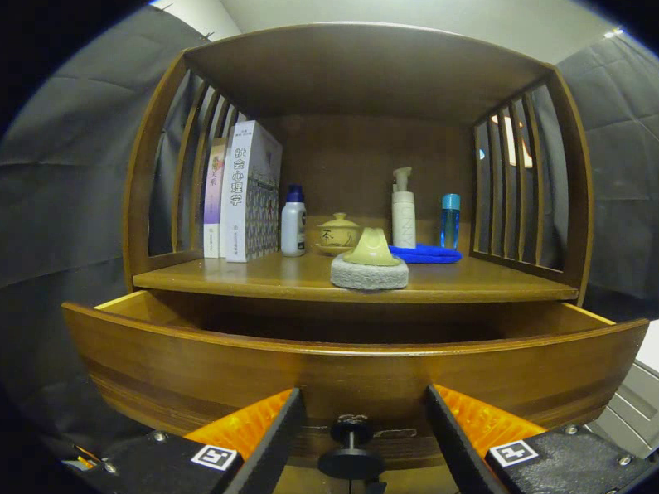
Input: Give the depth of the blue cap seen at column 295, row 193 relative to the camera.
Output: Approx. 455mm.
Input: Can you tell me which is farther away, the white pump bottle seen at column 403, row 208 or pixel column 179, row 173?
Output: The white pump bottle seen at column 403, row 208.
Input: i need the depth for pixel column 487, row 415
Output: Approx. 83mm.
